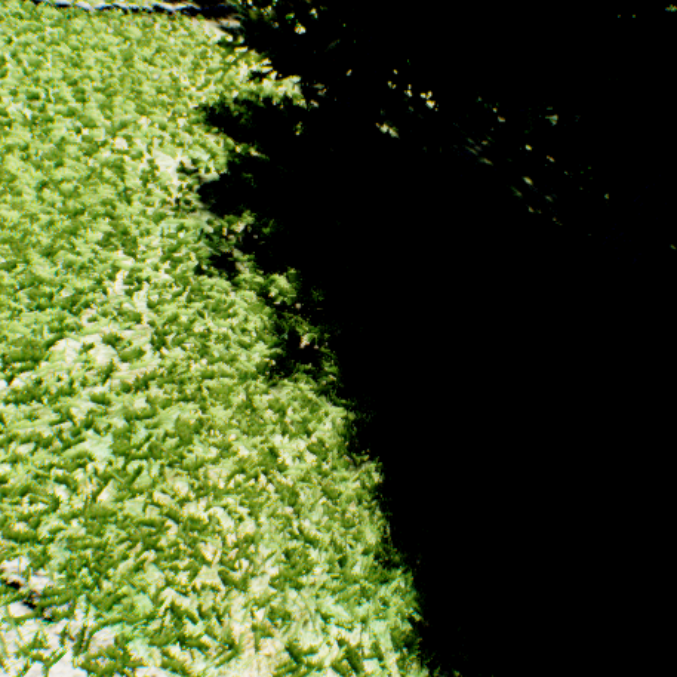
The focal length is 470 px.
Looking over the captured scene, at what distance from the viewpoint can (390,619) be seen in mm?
2463

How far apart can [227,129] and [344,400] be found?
3.83m

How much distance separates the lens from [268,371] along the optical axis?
10.9 ft

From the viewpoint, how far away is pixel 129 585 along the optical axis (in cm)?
227

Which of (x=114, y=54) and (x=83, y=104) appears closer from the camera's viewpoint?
(x=83, y=104)

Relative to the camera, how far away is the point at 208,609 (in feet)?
7.58

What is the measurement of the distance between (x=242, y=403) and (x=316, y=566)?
1.02m

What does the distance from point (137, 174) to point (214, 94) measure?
234 centimetres

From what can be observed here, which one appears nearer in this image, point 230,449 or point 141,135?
point 230,449

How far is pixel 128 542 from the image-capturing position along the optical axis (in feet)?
7.74

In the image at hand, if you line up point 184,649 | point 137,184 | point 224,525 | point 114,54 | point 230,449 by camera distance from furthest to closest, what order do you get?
1. point 114,54
2. point 137,184
3. point 230,449
4. point 224,525
5. point 184,649

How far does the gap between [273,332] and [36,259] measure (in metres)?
1.63

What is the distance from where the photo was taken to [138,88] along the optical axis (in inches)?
212

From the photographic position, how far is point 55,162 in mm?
4021

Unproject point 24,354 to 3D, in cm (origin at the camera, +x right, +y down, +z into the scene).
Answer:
(-175, 7, 284)

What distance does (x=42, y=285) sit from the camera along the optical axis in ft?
10.4

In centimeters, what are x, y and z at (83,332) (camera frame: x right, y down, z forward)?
(-154, -6, 305)

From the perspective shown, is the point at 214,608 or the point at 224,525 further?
the point at 224,525

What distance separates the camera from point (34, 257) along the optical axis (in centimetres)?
329

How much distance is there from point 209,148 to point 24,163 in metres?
1.66

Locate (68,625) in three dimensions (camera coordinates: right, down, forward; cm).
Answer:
(-109, 115, 217)

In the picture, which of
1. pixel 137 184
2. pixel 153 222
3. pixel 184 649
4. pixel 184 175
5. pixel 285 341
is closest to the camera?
pixel 184 649

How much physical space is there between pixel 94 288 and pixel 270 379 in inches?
52.4
